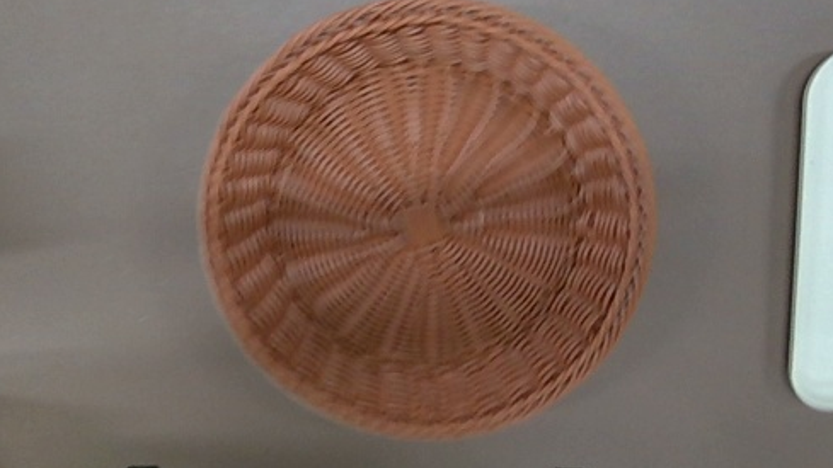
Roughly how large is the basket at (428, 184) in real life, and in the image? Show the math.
Real size ~ 28.6 cm
Edge pixels: (271, 59), (585, 373)
Size in pixels = sqrt((585 - 271)**2 + (373 - 59)**2) = 444 px
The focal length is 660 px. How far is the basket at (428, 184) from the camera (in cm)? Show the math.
Depth = focal length * real size / size in pixels = 660 * 28.6 / 444 = 42.5 cm
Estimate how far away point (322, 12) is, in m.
0.439
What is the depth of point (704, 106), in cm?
44.8
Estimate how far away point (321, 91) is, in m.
0.431
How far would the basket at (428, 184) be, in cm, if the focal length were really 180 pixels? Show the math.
Depth = focal length * real size / size in pixels = 180 * 28.6 / 444 = 11.6 cm
